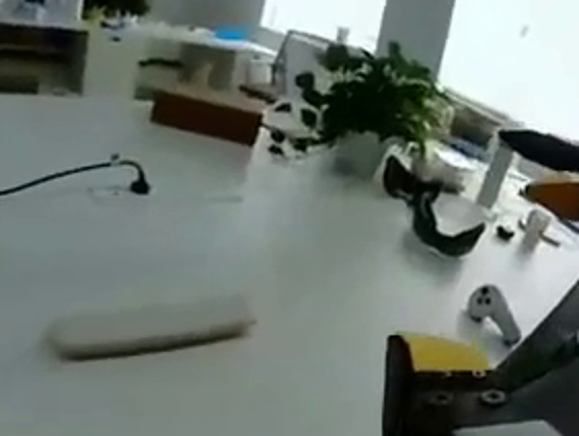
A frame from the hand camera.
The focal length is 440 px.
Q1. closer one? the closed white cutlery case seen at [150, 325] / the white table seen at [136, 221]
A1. closed white cutlery case

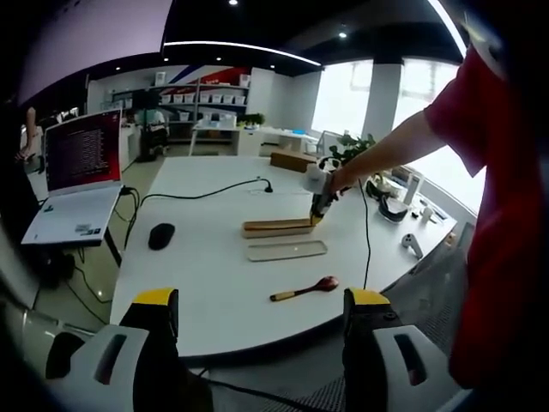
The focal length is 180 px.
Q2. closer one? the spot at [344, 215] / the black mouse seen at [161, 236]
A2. black mouse seen at [161, 236]

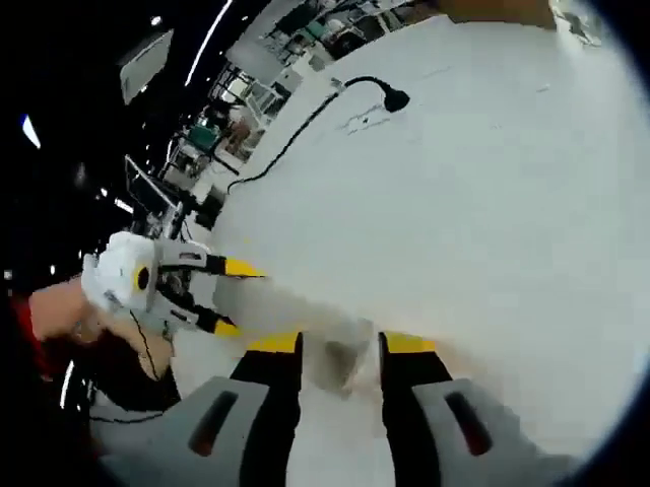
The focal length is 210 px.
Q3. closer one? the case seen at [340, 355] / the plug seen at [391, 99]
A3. case

